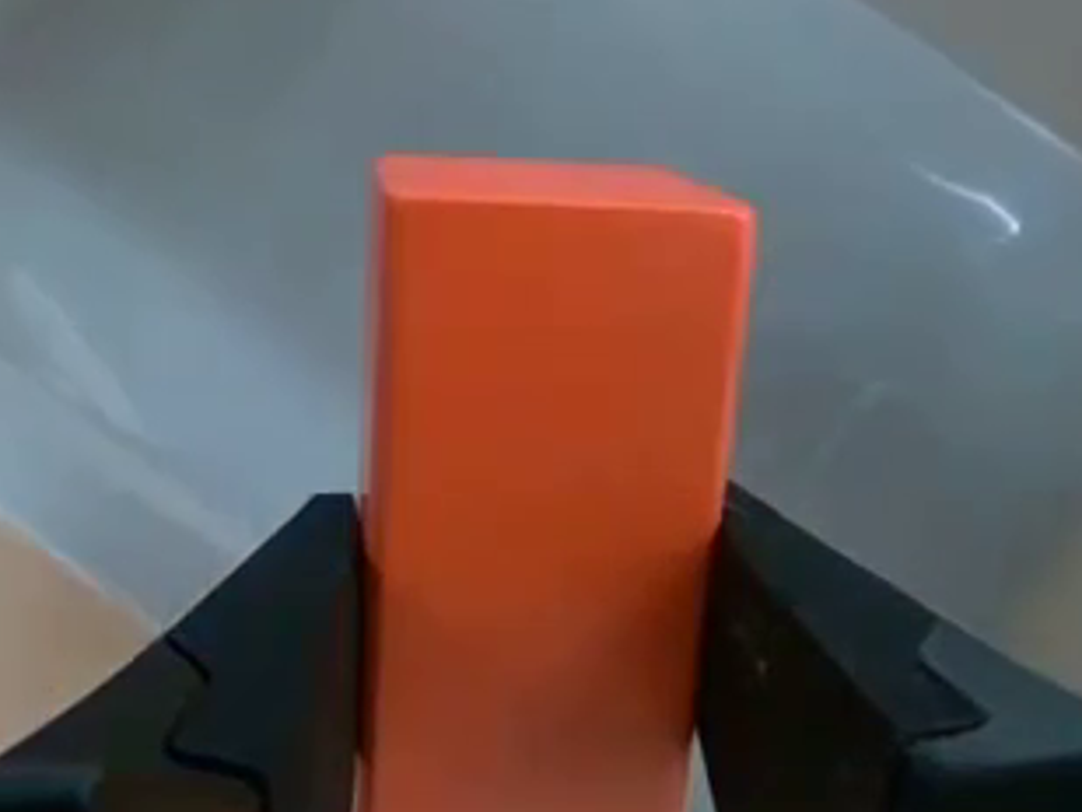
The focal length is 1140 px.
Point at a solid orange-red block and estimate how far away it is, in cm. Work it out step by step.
Pixel: (562, 288)
Edges: (365, 515), (715, 527)
Apparent size = √((715 − 365)² + (527 − 515)²) = 350 px
Actual size ≈ 2.8 cm
Depth = focal length × actual size ÷ apparent size = 1140 × 2.8 ÷ 350 = 9.1 cm
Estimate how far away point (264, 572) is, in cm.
8.7
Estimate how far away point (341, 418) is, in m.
0.17
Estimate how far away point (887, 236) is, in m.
0.18
